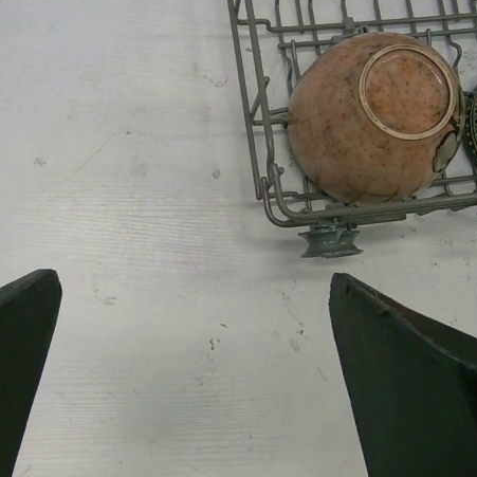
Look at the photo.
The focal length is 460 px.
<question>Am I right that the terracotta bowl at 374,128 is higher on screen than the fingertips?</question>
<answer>Yep.</answer>
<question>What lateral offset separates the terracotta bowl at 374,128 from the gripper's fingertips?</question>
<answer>The left-right offset of the terracotta bowl at 374,128 with respect to the end effector is 109 millimeters to the right.</answer>
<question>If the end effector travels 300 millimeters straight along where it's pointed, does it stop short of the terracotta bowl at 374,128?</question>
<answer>Nope</answer>
